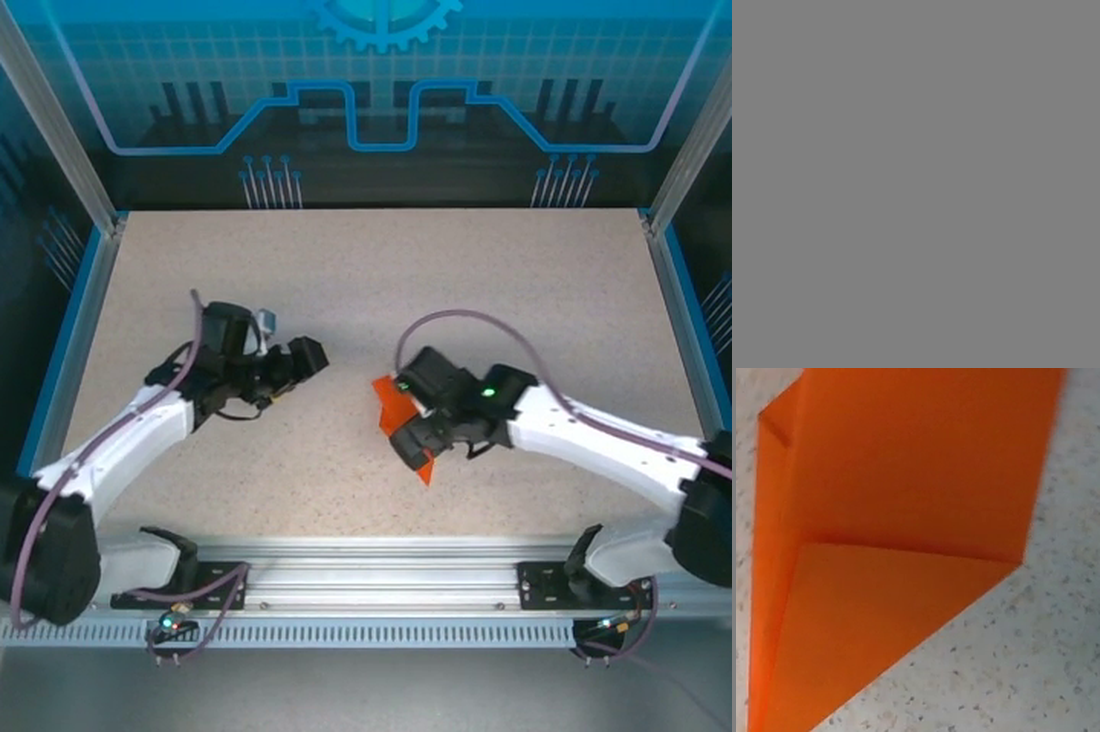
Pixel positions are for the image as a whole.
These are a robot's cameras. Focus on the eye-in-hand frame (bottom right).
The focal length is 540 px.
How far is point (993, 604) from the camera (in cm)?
20.9
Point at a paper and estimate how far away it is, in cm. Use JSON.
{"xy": [897, 482], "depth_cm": 18.5}
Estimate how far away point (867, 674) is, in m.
0.205
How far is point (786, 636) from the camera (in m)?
0.187
